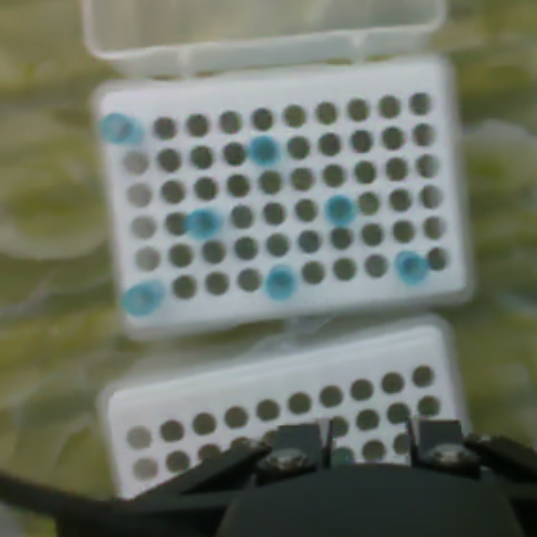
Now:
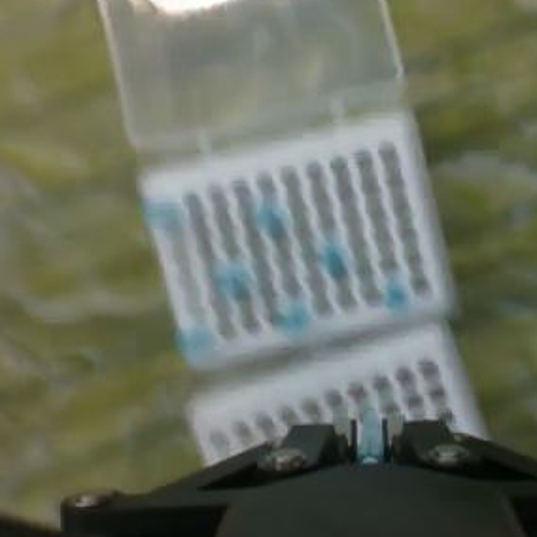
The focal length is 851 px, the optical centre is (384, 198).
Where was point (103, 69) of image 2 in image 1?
out of view
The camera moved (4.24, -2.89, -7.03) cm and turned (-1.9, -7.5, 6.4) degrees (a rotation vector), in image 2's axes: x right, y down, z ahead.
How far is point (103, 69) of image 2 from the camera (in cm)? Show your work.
Match in image 1: out of view, so can't triangulate
Estimated depth ~ 40.9 cm
